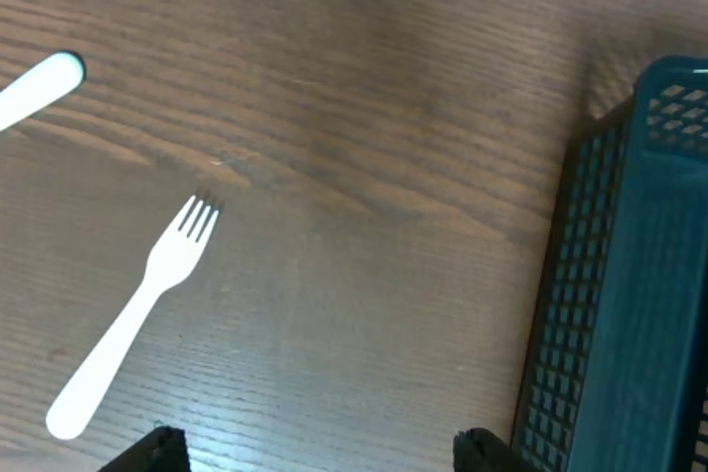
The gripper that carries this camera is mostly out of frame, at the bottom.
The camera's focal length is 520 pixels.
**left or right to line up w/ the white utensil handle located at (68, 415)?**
left

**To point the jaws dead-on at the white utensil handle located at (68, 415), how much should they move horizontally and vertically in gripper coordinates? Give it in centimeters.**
left 14.4, then down 13.5

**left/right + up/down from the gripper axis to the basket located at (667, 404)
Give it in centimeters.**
right 22.2, then down 14.2

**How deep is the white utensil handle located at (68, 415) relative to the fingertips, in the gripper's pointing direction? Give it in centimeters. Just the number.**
16.2

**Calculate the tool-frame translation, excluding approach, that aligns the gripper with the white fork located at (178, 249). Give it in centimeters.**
left 8.0, then down 4.9

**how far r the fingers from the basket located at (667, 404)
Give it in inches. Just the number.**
12.6

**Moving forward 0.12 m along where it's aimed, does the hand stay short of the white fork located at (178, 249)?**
yes

